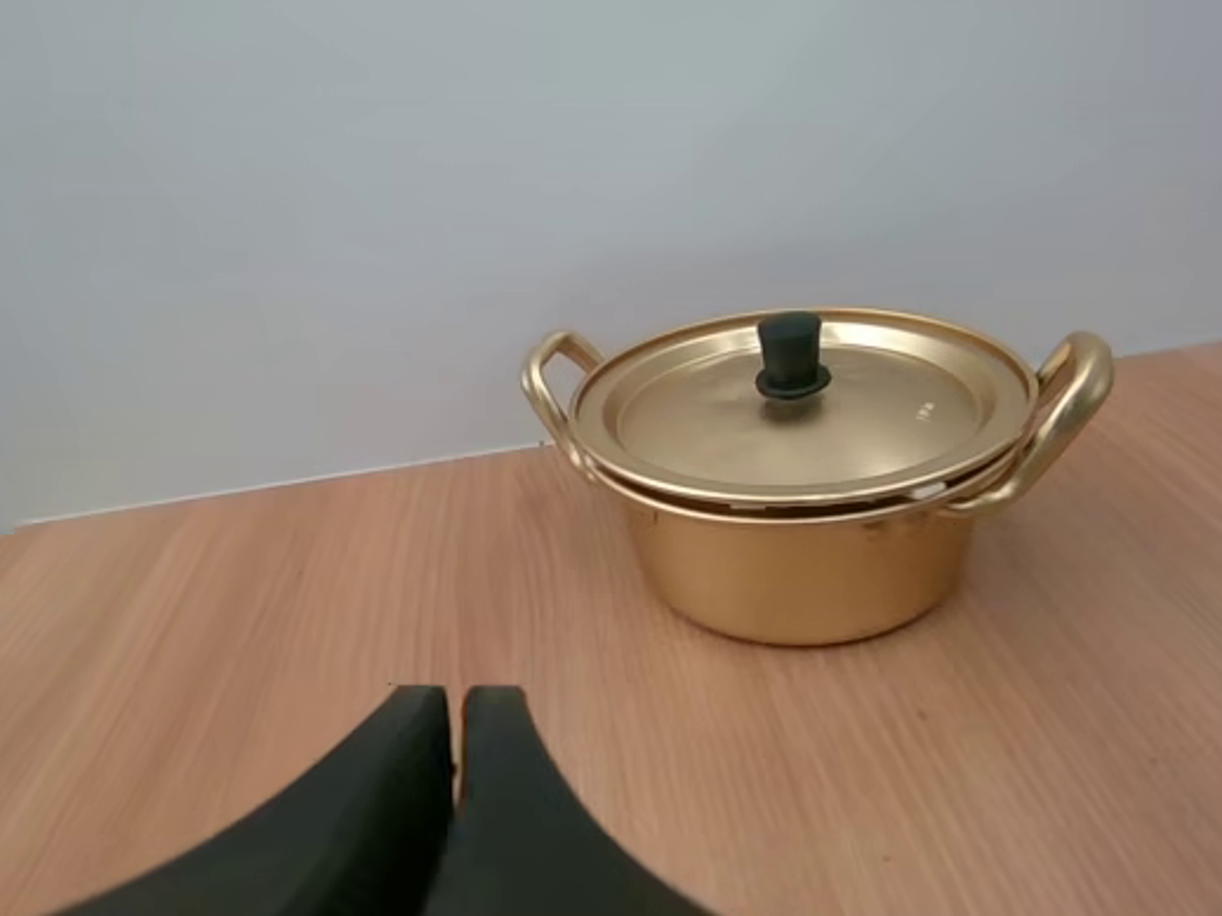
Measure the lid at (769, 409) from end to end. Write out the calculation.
Actual span ~ 16.2 cm
Opposite edges: (576, 422), (1034, 393)
Span in pixels = sqrt((1034 - 576)**2 + (422 - 393)**2) = 459 px
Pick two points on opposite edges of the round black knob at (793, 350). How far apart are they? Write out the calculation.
Actual span ~ 3.2 cm
Opposite edges: (793, 312), (793, 399)
Span in pixels = 399 - 312 = 87 px
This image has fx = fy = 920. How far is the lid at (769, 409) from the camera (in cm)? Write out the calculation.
Depth = focal length * actual span / span in pixels = 920 * 16.2 / 459 = 32.5 cm
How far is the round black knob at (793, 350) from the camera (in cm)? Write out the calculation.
Depth = focal length * actual span / span in pixels = 920 * 3.2 / 87 = 33.8 cm
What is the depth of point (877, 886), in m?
0.246
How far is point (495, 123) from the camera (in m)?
0.424
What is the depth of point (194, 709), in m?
0.358
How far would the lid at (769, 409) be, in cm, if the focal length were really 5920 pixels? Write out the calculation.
Depth = focal length * actual span / span in pixels = 5920 * 16.2 / 459 = 208.9 cm
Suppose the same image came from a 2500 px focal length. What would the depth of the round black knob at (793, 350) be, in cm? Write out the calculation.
Depth = focal length * actual span / span in pixels = 2500 * 3.2 / 87 = 92.0 cm
